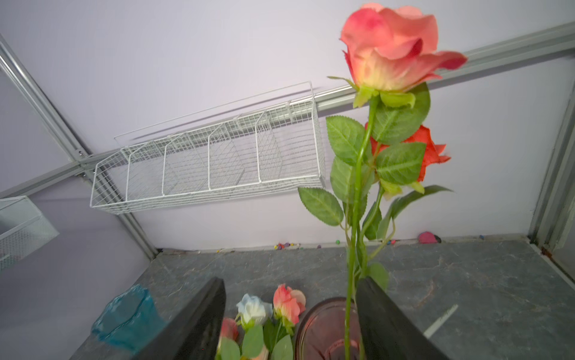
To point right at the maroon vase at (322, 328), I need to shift 4cm right and 17cm down.
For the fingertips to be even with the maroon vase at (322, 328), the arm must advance 7cm.
